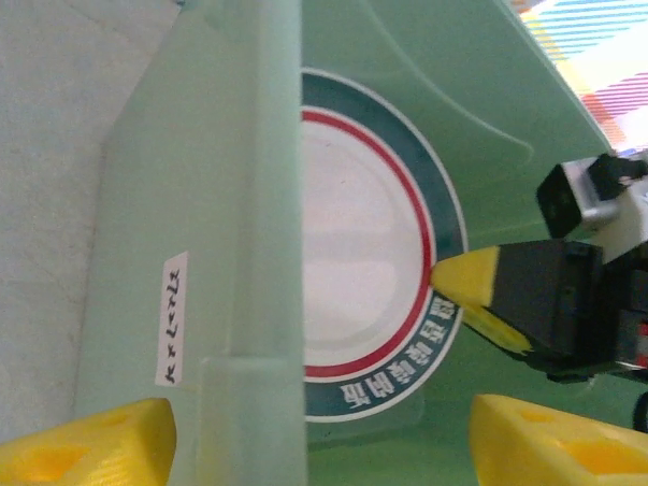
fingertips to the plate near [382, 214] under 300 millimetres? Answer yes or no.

yes

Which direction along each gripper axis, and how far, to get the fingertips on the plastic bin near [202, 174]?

31 millimetres left, 44 millimetres up, 41 millimetres forward

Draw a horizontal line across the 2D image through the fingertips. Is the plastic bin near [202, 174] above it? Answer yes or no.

yes

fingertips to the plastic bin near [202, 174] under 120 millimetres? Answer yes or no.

yes

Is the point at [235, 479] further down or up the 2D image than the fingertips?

down

